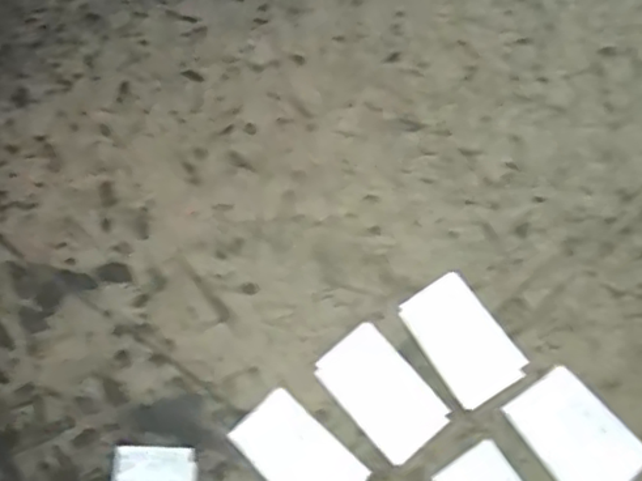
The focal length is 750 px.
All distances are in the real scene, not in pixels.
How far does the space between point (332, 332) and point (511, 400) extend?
0.143 m

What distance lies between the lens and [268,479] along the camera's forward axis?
0.529 metres

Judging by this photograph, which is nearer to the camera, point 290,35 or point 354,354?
point 354,354

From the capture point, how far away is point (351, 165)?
631 mm

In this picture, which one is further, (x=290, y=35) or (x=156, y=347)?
(x=290, y=35)

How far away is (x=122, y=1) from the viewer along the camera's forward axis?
681mm

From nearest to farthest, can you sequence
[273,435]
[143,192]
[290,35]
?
[273,435]
[143,192]
[290,35]

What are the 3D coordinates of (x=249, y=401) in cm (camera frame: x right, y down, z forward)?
(-5.3, 11.9, 54.9)

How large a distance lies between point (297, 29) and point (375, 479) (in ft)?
1.304

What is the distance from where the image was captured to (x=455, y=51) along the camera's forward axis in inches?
27.18

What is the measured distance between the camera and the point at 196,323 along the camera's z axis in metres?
0.571

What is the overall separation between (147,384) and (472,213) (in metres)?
0.296

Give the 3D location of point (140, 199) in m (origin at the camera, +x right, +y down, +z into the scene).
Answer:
(-0.148, -0.034, 0.608)

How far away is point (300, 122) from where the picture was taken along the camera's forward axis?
650 mm

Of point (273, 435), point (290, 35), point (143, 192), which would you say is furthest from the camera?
point (290, 35)

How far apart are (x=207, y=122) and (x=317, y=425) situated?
10.74 inches

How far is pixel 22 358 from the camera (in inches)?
21.59

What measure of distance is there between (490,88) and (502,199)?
0.112m

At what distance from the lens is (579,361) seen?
582 millimetres

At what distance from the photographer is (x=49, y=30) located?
26.20 inches

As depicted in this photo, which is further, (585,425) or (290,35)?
(290,35)

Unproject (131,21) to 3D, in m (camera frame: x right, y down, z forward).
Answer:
(-0.173, -0.200, 0.675)

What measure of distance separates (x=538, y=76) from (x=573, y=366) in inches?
10.44
